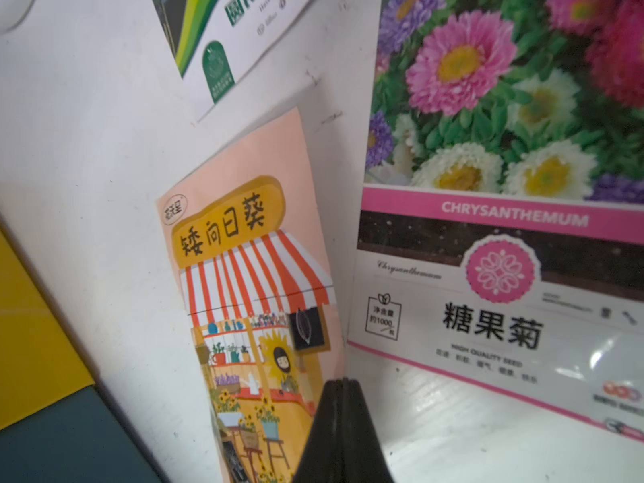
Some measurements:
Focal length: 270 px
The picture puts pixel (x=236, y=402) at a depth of 14.7 centimeters.
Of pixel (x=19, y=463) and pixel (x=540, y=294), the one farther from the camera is pixel (x=19, y=463).
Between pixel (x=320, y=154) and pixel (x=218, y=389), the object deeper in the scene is pixel (x=218, y=389).
